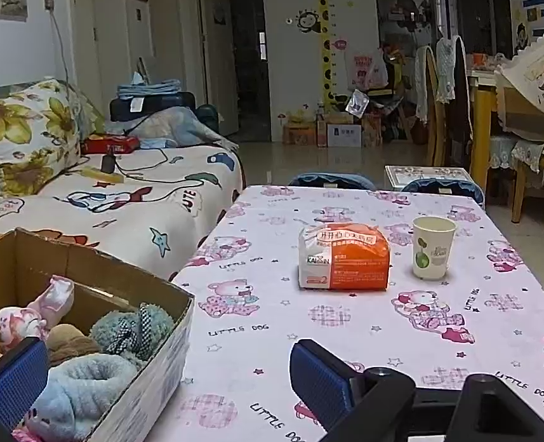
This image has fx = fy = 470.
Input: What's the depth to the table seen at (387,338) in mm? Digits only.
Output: 414
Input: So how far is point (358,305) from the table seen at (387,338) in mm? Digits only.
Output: 65
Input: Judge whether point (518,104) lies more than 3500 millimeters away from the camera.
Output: no
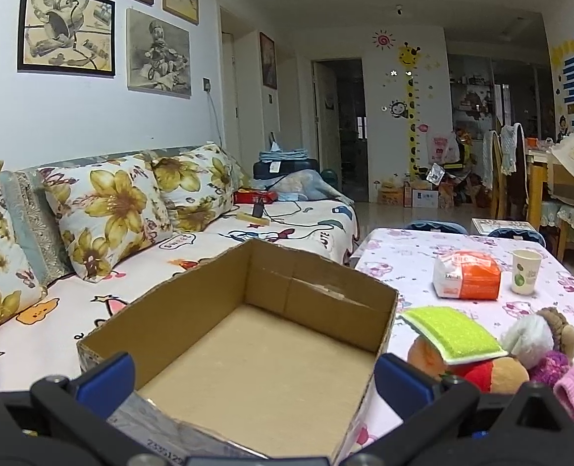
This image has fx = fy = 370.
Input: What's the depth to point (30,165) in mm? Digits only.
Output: 968
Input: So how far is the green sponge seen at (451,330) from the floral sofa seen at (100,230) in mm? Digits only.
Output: 904
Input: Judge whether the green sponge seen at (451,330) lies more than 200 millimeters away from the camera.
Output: yes
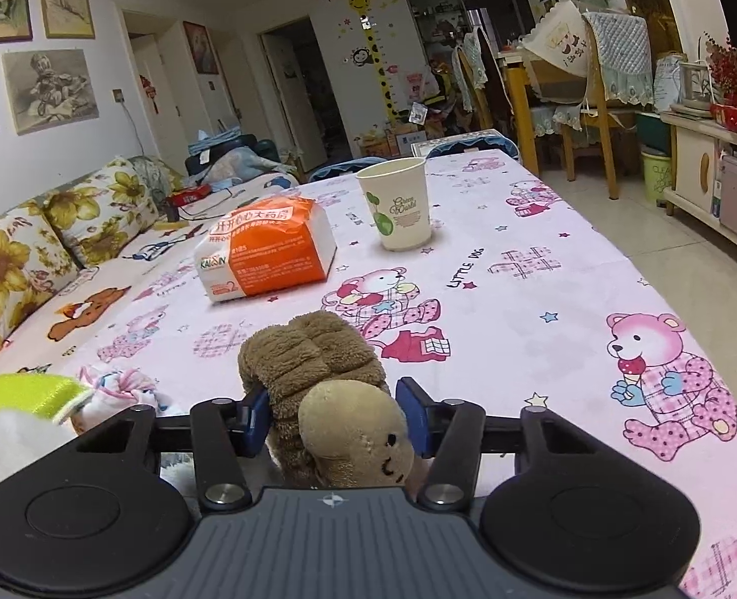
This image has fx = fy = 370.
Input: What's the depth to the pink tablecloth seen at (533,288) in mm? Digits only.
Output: 237
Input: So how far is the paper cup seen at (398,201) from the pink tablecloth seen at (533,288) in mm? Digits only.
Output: 151
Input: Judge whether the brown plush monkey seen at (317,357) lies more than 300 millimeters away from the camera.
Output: no
